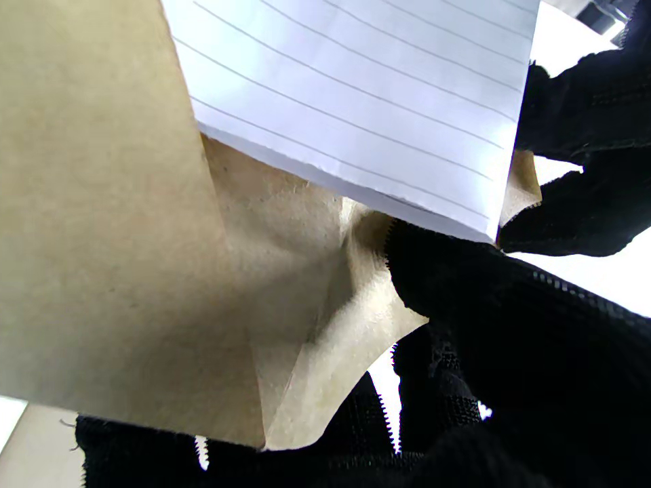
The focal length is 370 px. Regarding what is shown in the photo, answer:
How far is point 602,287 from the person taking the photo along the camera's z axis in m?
0.561

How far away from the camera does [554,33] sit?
2.630ft

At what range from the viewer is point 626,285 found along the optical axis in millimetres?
572

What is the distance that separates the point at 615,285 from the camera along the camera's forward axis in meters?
0.568

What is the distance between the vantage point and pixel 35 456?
0.388m

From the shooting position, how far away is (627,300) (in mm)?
562
